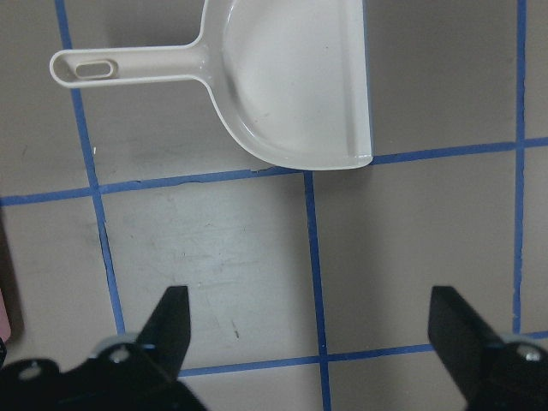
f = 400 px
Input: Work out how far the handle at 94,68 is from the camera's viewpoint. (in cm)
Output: Around 38 centimeters
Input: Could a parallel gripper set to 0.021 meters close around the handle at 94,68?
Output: No
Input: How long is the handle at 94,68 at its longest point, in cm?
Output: Around 14 centimeters
